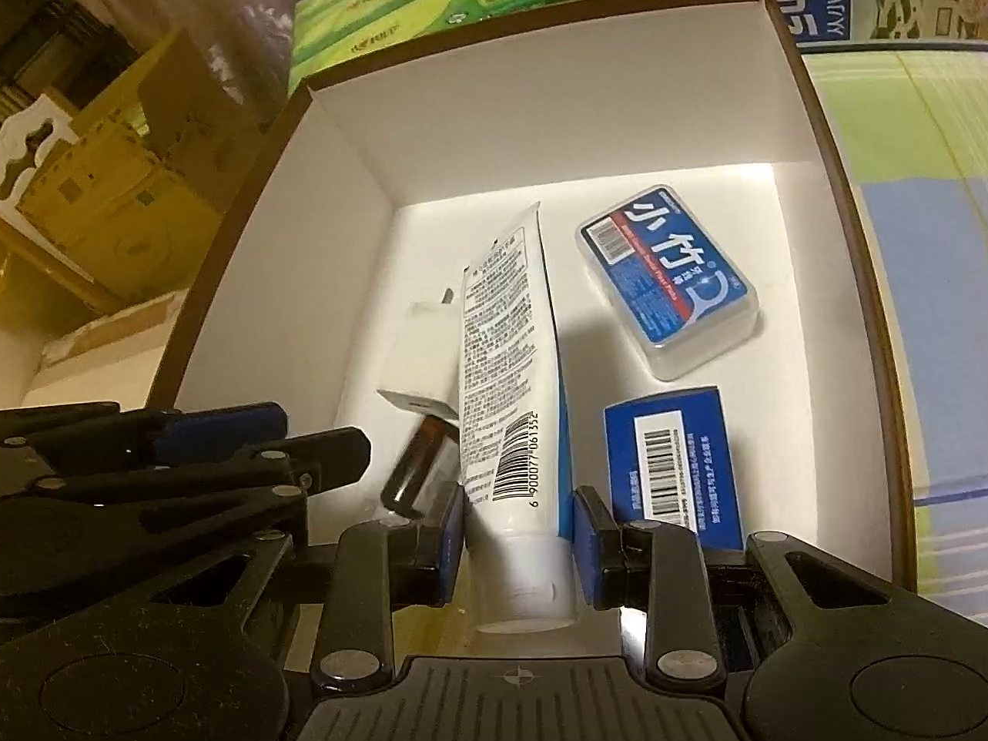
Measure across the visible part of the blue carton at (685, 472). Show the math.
Actual size ≈ 3.8 cm
Edge pixels: (610, 486), (730, 465)
Size in the image = √((730 − 610)² + (486 − 465)²) = 122 px
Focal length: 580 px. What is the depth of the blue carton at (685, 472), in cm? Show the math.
Depth = focal length × actual size / size in the image = 580 × 3.8 / 122 = 18.1 cm
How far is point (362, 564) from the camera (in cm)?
8.1
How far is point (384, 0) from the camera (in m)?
0.346
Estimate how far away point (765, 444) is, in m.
0.226
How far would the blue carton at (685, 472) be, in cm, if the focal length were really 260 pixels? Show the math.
Depth = focal length × actual size / size in the image = 260 × 3.8 / 122 = 8.1 cm
